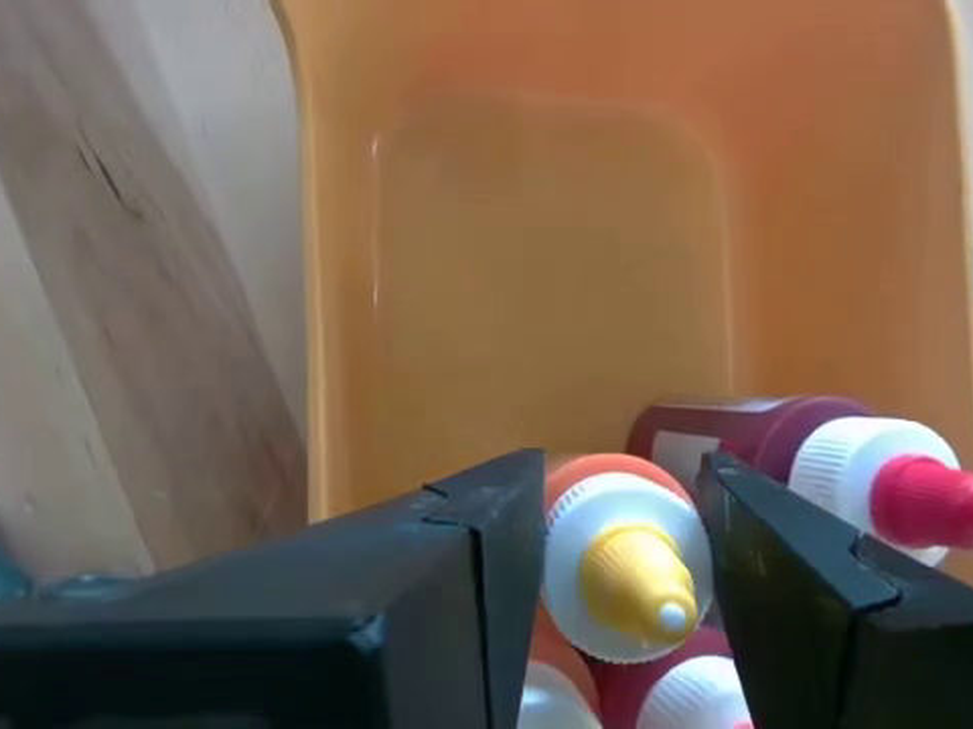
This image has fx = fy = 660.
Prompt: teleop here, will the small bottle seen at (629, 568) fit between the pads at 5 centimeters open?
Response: Yes.

